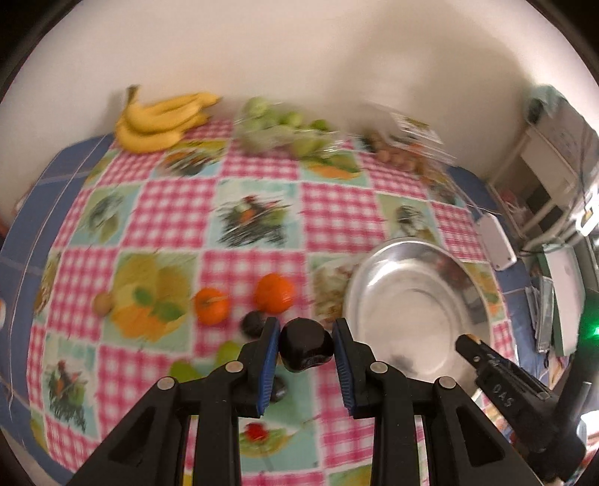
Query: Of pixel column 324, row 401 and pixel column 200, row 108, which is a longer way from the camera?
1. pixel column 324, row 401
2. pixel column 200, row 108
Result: 2
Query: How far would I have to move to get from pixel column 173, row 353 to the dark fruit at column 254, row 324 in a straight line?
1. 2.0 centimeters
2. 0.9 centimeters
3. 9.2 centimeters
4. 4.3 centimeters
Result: 3
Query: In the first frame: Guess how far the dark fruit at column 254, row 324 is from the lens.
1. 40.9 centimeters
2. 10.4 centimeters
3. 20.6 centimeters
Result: 3
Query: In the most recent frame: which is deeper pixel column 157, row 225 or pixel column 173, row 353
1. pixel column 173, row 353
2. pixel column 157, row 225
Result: 2
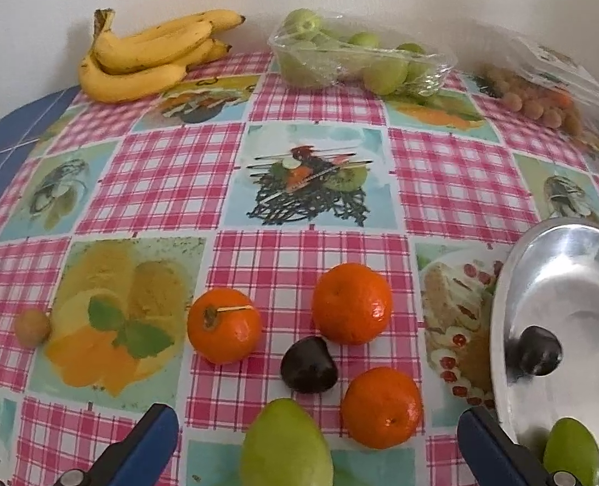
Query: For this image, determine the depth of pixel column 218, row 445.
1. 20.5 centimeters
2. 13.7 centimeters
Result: 2
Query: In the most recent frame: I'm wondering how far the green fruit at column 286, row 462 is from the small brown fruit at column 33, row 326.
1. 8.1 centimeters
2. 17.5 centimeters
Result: 2
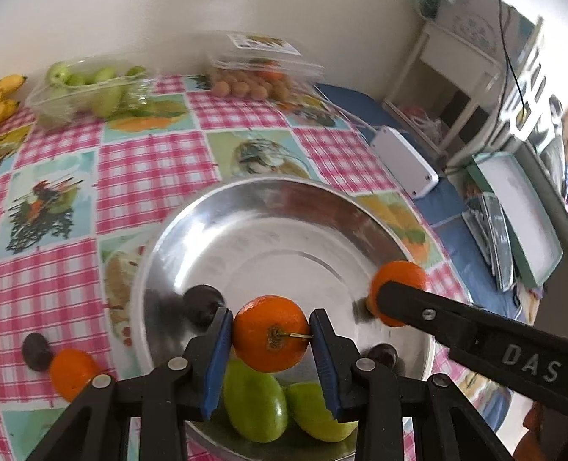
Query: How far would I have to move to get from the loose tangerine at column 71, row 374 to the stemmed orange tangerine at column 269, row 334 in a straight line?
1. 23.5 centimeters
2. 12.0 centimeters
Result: 2
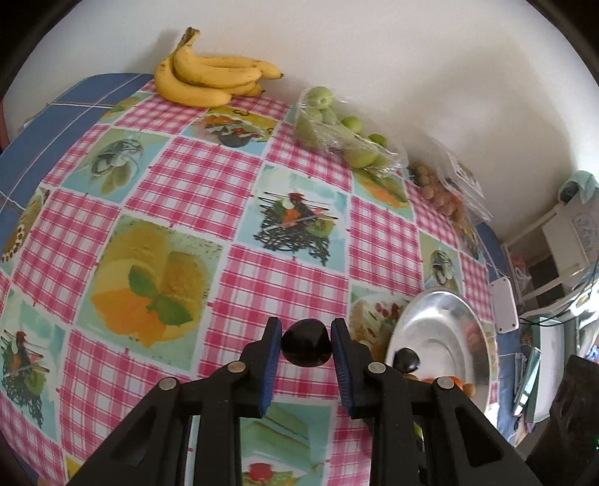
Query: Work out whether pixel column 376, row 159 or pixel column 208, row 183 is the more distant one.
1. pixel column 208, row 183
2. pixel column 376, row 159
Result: 2
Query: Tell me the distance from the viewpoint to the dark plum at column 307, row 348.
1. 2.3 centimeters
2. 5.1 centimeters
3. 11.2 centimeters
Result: 3
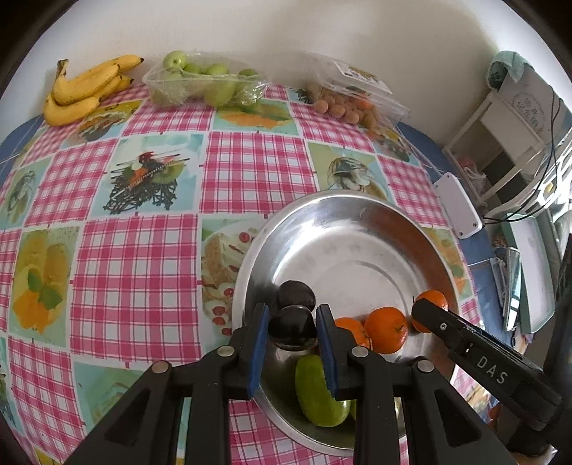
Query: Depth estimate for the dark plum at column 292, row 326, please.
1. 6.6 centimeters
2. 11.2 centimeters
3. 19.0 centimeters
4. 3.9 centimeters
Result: 2
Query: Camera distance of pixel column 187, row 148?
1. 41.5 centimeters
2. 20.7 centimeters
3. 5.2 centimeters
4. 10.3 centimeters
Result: 2
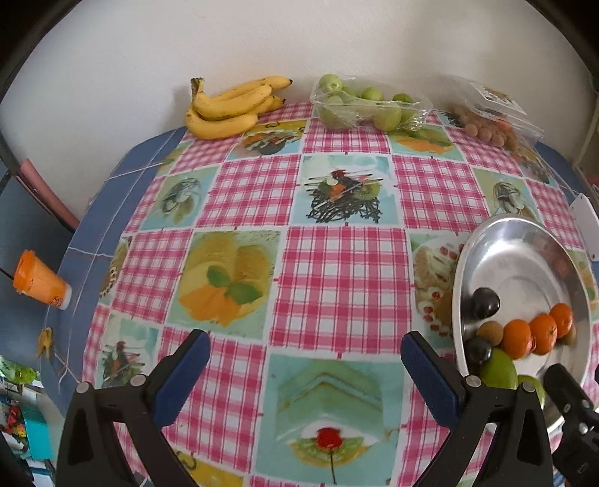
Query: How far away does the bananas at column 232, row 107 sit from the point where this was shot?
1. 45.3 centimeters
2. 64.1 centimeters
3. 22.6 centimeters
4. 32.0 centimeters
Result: 4
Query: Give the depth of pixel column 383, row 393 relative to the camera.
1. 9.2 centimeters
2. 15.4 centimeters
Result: 2
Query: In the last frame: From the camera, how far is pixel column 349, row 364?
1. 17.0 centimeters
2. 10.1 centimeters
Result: 1
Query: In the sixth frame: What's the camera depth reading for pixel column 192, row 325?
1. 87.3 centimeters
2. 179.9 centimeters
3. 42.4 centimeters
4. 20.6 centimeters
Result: 4
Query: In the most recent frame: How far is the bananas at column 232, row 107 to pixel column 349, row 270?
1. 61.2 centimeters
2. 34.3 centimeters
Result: 2
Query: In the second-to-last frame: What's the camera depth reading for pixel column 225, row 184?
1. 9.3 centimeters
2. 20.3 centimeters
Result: 2
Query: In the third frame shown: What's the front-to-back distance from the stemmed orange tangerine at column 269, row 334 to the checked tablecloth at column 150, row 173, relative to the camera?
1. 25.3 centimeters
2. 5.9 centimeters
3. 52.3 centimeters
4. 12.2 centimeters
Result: 4
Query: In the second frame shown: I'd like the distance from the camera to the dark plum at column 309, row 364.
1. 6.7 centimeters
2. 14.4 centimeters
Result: 2
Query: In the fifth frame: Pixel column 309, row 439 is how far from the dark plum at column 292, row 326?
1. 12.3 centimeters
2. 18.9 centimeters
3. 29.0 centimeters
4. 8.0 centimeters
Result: 4
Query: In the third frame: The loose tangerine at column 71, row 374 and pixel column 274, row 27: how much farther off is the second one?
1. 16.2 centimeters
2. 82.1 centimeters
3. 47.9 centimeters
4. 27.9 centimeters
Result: 4
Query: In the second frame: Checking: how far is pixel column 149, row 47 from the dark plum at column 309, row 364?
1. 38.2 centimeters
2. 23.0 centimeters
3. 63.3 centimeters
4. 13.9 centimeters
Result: 1
